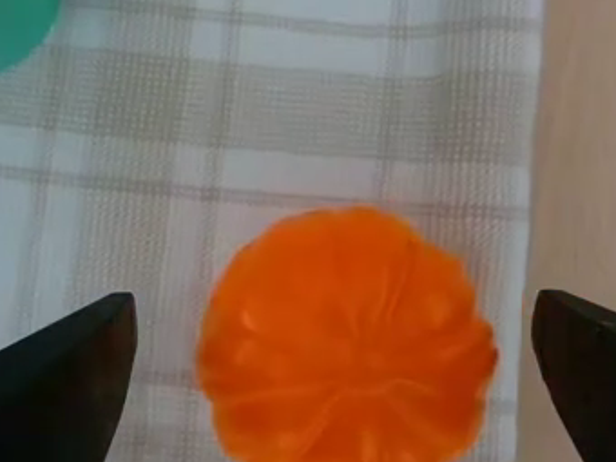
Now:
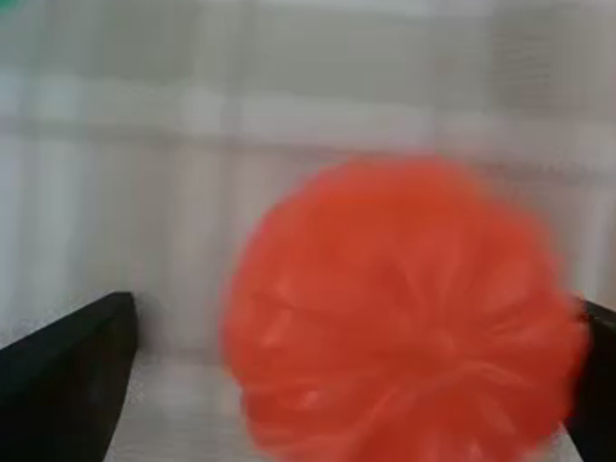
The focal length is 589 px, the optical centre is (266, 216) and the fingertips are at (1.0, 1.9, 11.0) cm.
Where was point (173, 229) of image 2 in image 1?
[159, 264]
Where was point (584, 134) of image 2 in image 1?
[503, 183]
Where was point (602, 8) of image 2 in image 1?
[518, 74]
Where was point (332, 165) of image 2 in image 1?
[297, 207]
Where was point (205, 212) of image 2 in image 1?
[187, 249]
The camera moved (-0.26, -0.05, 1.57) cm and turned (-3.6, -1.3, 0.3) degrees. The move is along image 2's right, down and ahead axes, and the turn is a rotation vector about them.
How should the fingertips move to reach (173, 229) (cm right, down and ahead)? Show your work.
Match in image 1: (159, 264)
Lens distortion: small
Corrected for the turn = (159, 264) rotated by (3.6, 1.3, -0.3) degrees = (173, 227)
Shift in y = 227 - 229 = -2 px, too small to triangulate
Depth by eye ≈ 10.6 cm
Right of the camera = (x - centre x) · depth / focal length = (173 - 266) · 10.6 / 589 = -1.7 cm
Down from the camera = (y - centre y) · depth / focal length = (229 - 216) · 10.6 / 589 = 0.2 cm
Offset = (right, down, depth) - fingertips = (-1.7, 0.2, 10.6) - (1.0, 1.9, 11.0) = (-2.7, -1.7, -0.4) cm
Between the fingers? maybe
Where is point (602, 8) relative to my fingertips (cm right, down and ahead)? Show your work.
Match in image 1: (518, 74)
Lens distortion: small
Corrected for the turn = (518, 74) rotated by (3.6, 1.3, -0.3) degrees = (538, 31)
Shift in x = 538 - 602 = -64 px
Pixels from centre = 538 - 266 = 272 px
Depth = (focal length · move right - pixels from centre · move ahead) / shift = (589 · (-0.26) - 272 · 1.57) / (-64) = (-153.14 - 427.04) / (-64) = -580.18 / (-64) = 9.1 cm
Right of the camera = (x - centre x) · depth / focal length = (602 - 266) · 9.1 / 589 = 5.2 cm
Down from the camera = (y - centre y) · depth / focal length = (8 - 216) · 9.1 / 589 = -3.2 cm
Offset = (right, down, depth) - fingertips = (5.2, -3.2, 9.1) - (1.0, 1.9, 11.0) = (4.2, -5.1, -1.9) cm
Between the fingers? no
